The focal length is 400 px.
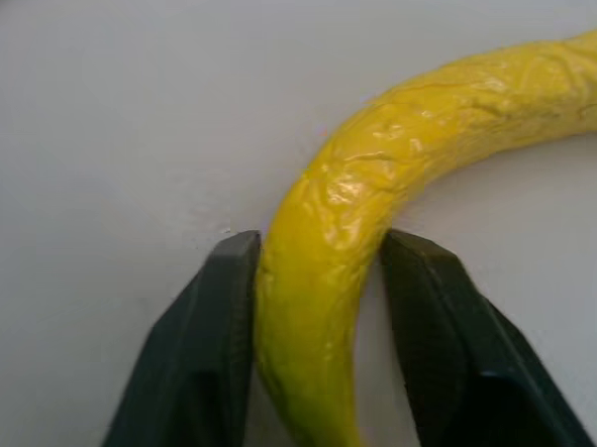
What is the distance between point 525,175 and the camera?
10.4cm

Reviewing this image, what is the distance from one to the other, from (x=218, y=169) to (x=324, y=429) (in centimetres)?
7.0

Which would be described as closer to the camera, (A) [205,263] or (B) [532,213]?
(A) [205,263]

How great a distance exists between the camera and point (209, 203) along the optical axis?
10.7 cm

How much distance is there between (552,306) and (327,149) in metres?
0.066

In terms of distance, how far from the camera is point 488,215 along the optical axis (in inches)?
4.03

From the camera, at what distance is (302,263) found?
72mm

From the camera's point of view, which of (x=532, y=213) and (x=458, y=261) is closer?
(x=458, y=261)

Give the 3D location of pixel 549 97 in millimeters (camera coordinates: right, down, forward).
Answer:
(51, -26, 81)

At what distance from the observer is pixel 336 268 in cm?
7.2

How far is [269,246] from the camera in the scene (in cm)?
7.6

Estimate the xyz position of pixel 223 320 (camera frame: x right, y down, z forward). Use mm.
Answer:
(-11, 15, 61)

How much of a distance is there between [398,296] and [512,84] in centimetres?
4.8

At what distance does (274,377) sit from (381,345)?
29 mm

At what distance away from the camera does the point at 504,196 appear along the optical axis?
0.103 meters

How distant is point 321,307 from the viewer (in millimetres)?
70

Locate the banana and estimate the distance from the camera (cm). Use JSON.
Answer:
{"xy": [377, 207], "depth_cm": 7.6}
